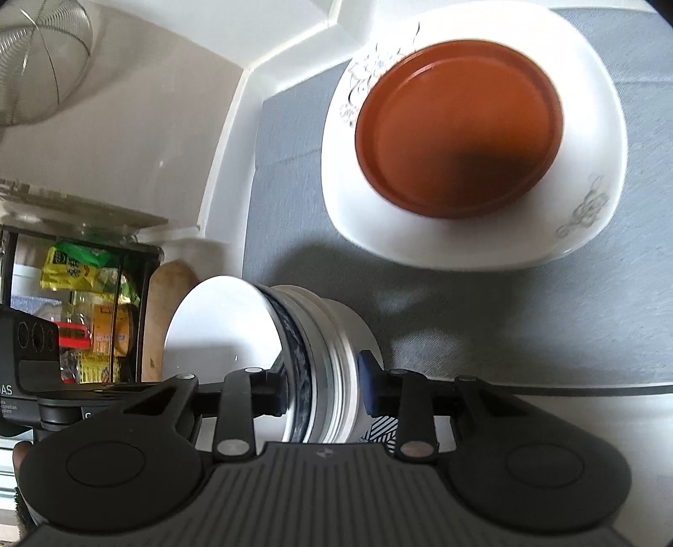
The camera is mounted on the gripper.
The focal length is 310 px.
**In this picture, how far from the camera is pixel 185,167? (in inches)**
Pixel 185,167 has a depth from the camera of 11.8 inches.

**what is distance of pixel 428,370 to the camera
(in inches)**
The z-distance from the camera to pixel 428,370 is 7.4 inches.

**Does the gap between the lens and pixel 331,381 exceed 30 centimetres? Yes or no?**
no

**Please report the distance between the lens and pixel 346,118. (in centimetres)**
From the viewpoint of this photo, pixel 346,118 is 23.1 centimetres away.

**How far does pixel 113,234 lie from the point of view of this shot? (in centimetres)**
The distance between the lens and pixel 113,234 is 45.6 centimetres.

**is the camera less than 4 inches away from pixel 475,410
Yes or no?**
yes

